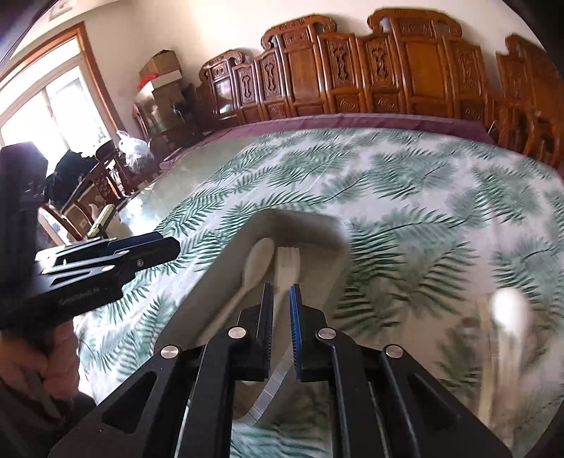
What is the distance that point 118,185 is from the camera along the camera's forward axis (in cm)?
122.1

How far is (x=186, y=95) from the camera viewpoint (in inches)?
61.56

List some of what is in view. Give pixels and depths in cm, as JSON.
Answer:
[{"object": "cream plastic fork", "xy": [289, 262], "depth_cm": 23.7}]

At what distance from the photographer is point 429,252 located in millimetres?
206

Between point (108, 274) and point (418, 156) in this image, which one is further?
point (418, 156)

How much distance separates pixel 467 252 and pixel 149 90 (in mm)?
2124

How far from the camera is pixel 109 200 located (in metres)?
0.944

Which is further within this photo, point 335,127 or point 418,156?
point 335,127

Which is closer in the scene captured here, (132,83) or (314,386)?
(314,386)

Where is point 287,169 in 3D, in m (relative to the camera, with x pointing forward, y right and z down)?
(0.437, 0.015, -0.143)

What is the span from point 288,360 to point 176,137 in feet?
6.164

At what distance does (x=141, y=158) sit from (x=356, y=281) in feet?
6.198

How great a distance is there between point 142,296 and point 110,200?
3.427 ft

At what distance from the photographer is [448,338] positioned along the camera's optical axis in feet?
0.450

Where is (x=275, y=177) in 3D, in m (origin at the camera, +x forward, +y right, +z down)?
(0.427, -0.011, -0.123)

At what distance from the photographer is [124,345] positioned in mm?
227

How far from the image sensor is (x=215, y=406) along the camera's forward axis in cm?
4.2

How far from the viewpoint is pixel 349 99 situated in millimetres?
978
